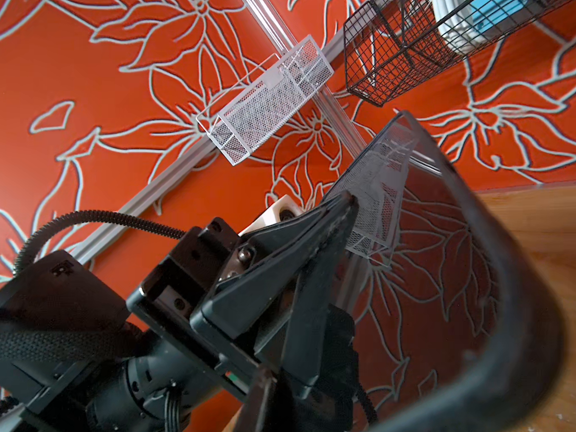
which is deeper the surface at (x=447, y=90) or the surface at (x=259, y=55)
Tell me briefly.
The surface at (x=259, y=55) is deeper.

Need to know the nearer one: the surface at (x=531, y=430) or the surface at (x=146, y=146). Tell me briefly.
The surface at (x=531, y=430) is closer to the camera.

How far is the surface at (x=447, y=90) from the surface at (x=259, y=55) in meters? Tell me briefly.
That's roughly 0.429m.

Which sits closer to the camera, the surface at (x=267, y=425) or the surface at (x=427, y=98), in this frame? Tell me briefly.
The surface at (x=267, y=425) sits closer.

Estimate the distance between the camera and the surface at (x=337, y=370). Report lengths in meters. Tell me briefly.
The depth is 0.077m.

How far does the surface at (x=337, y=370) sit from the surface at (x=146, y=146) in meters? Tell me briefly.
approx 0.624m

Measure the surface at (x=427, y=98) to the surface at (x=531, y=430), straight line. Report lengths in meters. Tell me briefly.
Close to 0.496m.

